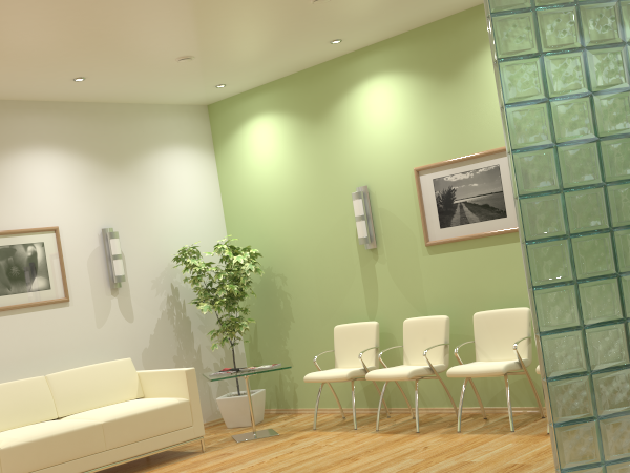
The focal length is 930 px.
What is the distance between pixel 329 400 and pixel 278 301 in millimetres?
1149

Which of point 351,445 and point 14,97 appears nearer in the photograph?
point 351,445

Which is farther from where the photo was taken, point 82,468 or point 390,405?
point 390,405

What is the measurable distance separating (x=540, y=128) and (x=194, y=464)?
14.8ft

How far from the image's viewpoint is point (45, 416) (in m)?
7.59

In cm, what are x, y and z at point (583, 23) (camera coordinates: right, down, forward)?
(116, -92, 422)

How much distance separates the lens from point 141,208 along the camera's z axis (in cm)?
918

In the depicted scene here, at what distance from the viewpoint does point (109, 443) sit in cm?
728

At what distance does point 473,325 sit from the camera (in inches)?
317

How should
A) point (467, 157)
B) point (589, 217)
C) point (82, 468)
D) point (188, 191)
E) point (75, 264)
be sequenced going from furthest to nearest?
point (188, 191), point (75, 264), point (467, 157), point (82, 468), point (589, 217)

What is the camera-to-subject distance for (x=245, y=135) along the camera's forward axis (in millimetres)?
9689

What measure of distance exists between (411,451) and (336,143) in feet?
10.6

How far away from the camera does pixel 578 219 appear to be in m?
4.16

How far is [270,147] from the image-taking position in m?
9.46

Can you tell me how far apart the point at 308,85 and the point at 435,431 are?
3.55 m

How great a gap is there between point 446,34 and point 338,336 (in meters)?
2.88

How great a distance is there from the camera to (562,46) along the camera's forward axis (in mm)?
4191

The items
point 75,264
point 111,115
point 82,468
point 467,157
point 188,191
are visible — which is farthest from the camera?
point 188,191

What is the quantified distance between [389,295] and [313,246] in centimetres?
100

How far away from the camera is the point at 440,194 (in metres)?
8.16

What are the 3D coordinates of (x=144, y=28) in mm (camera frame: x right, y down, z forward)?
(-1248, -1513, 6801)

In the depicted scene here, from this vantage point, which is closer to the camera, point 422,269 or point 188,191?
point 422,269

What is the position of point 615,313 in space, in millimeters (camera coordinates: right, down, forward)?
(1306, 339, 4166)
